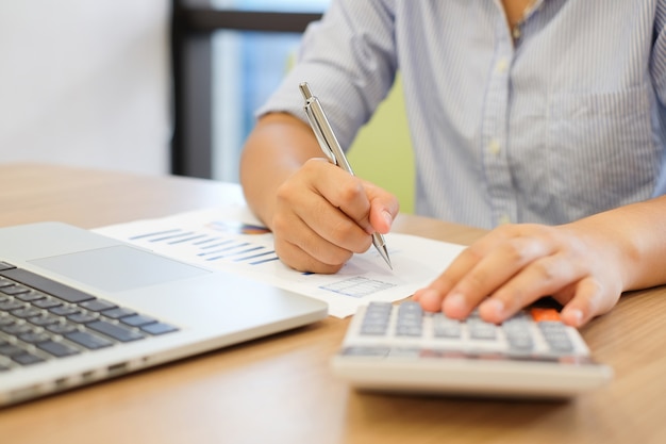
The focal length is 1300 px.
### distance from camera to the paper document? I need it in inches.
35.9

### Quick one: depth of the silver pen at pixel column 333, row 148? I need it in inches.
35.5

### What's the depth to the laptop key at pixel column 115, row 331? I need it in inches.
27.5

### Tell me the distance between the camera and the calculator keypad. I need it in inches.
27.0

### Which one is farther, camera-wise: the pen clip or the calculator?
pen clip

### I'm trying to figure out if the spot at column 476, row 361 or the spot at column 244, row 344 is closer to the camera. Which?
spot at column 476, row 361

